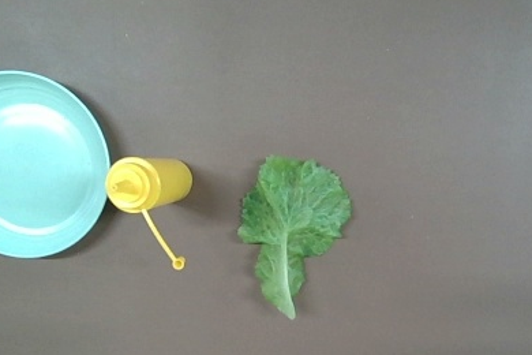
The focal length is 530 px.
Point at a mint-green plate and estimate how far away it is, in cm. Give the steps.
Location: (17, 150)
Edges: (18, 71), (18, 257)
Size in pixels = 257 − 71 = 186 px
Actual size ≈ 19.9 cm
Distance from the camera = focal length × actual size ÷ size in pixels = 530 × 19.9 ÷ 186 = 56.7 cm
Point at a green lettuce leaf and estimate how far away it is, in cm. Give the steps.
Location: (298, 205)
Edges: (257, 277), (321, 165)
Size in pixels = √((321 − 257)² + (277 − 165)²) = 129 px
Actual size ≈ 14.1 cm
Distance from the camera = focal length × actual size ÷ size in pixels = 530 × 14.1 ÷ 129 = 57.9 cm
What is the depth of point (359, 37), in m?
0.55
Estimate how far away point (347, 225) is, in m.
0.59
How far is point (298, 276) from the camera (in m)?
0.59
